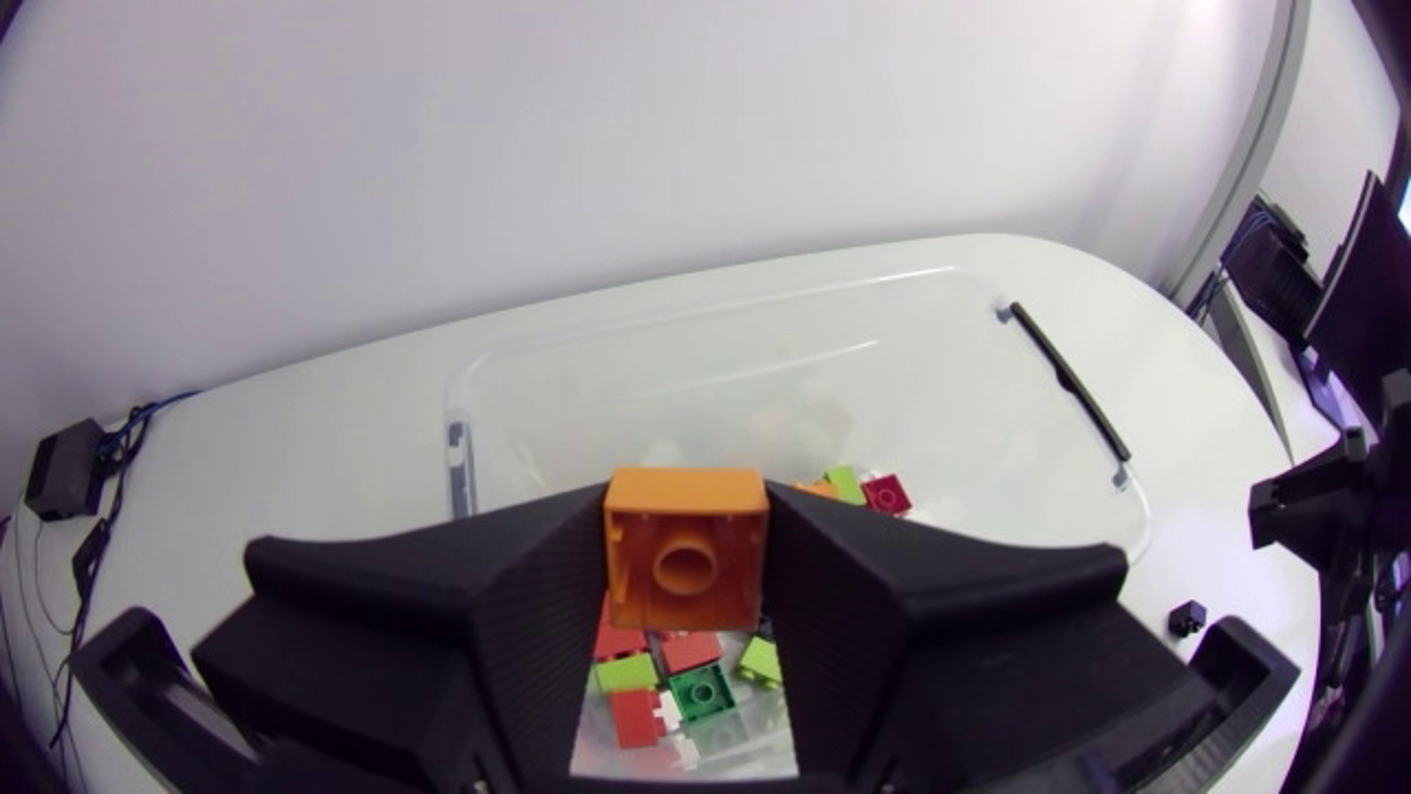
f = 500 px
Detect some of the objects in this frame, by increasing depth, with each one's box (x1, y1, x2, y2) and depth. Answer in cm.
red toy brick: [608, 688, 666, 748]; 19.8 cm
lime green toy brick: [595, 653, 659, 693]; 23.4 cm
green toy brick: [668, 664, 734, 723]; 23.5 cm
lime green toy brick: [736, 637, 783, 688]; 24.2 cm
red toy brick: [661, 631, 721, 675]; 24.5 cm
clear plastic bin: [448, 269, 1149, 779]; 29.8 cm
lime green toy brick: [825, 465, 866, 505]; 31.4 cm
red toy brick: [860, 474, 913, 516]; 31.9 cm

